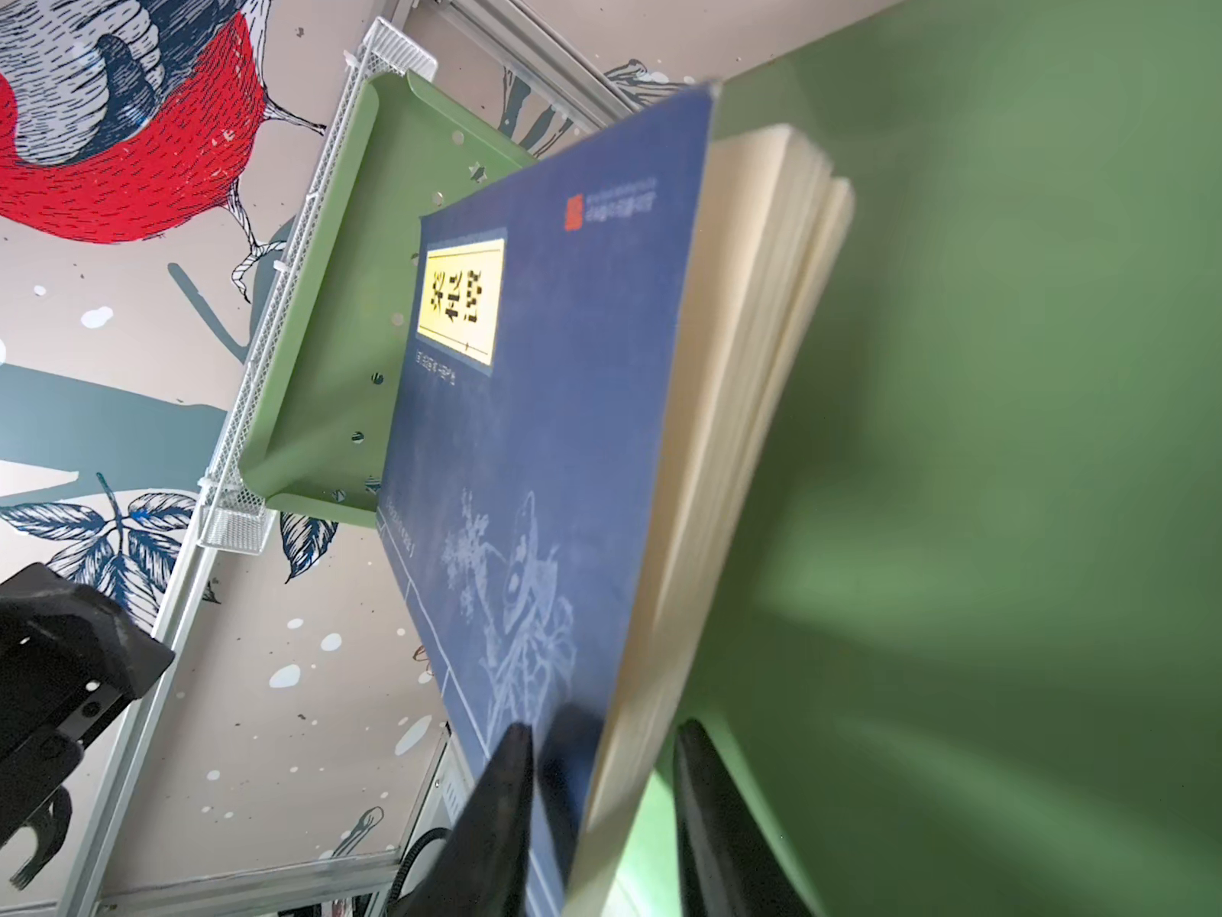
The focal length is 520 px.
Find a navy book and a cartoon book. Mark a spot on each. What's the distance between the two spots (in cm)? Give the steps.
Navy book: at (551, 275), depth ≈ 11.0 cm
Cartoon book: at (622, 278), depth ≈ 8.3 cm
Difference in the image plane ≈ 1.7 cm
Depth difference = 11.0 - 8.3 = 2.7 cm
Total distance = √(difference in the image plane² + depth difference²) = √(1.7² + 2.7²) = 3.2 cm
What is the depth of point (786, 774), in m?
0.094
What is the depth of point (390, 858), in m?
0.775
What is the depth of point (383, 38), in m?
0.443
